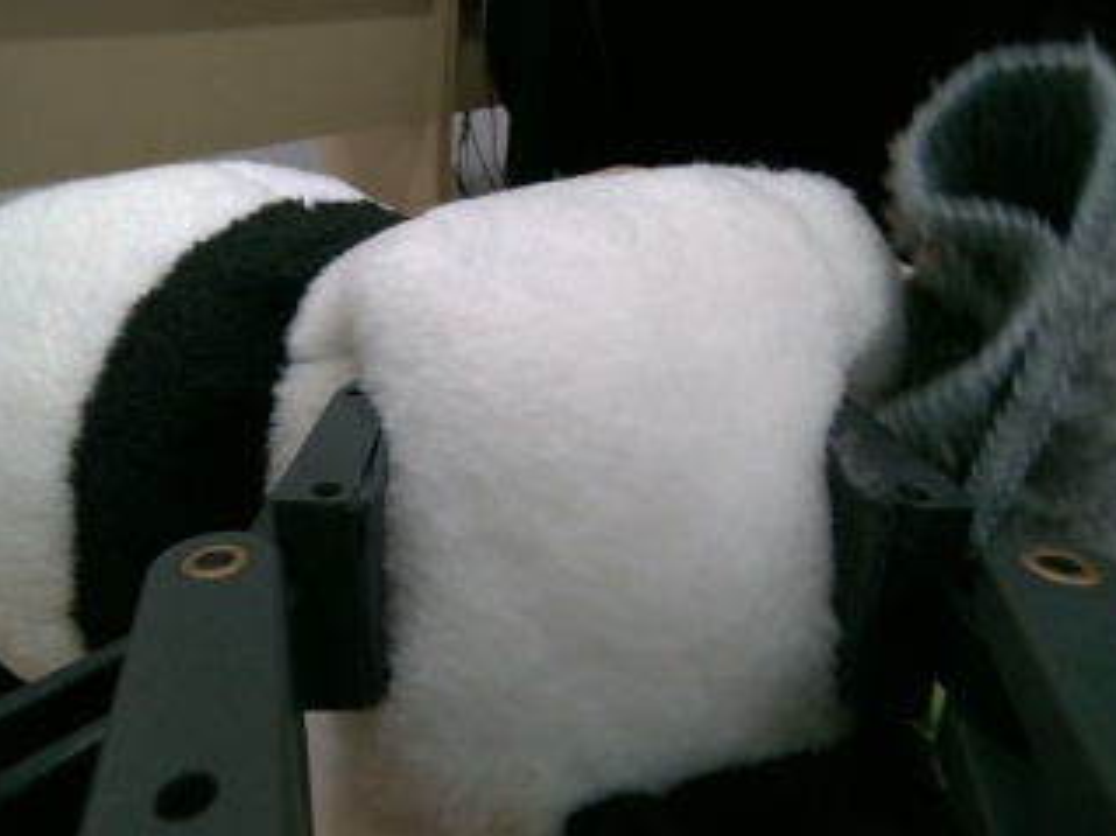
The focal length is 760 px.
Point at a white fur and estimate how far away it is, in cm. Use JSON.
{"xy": [603, 334], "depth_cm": 7.9}
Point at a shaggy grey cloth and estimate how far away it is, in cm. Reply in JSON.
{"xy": [1082, 323], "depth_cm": 9.2}
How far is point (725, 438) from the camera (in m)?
0.079
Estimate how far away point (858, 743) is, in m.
0.081
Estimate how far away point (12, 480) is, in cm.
10.0
